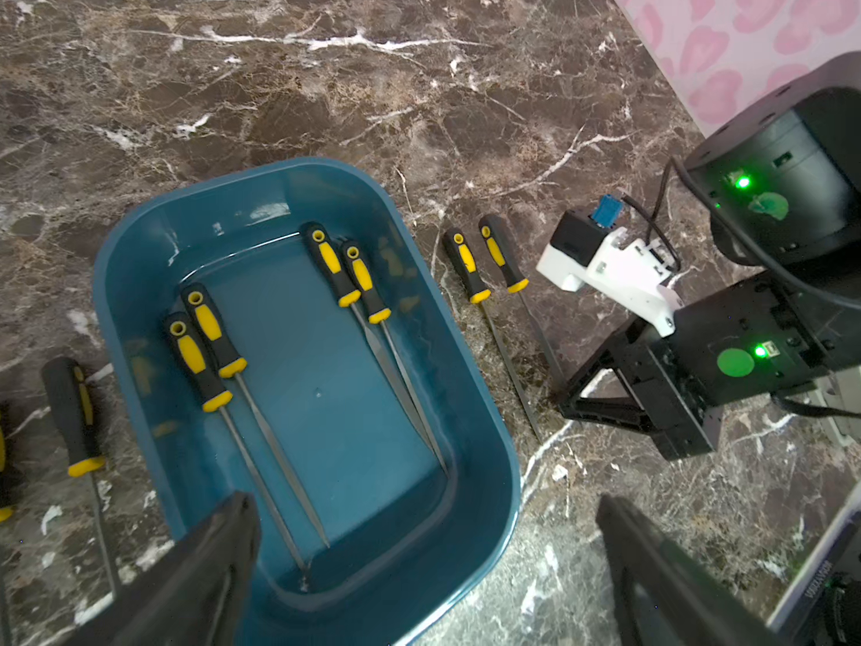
do i go right to grab the teal storage box near x=134, y=286?
Nope
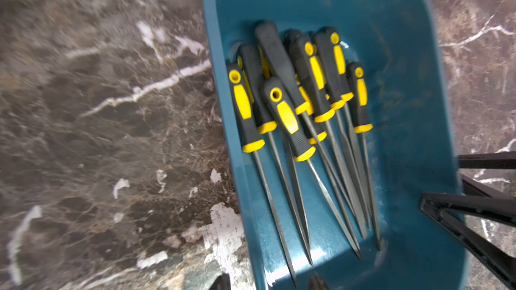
do i go right to grab the files near x=287, y=118?
Yep
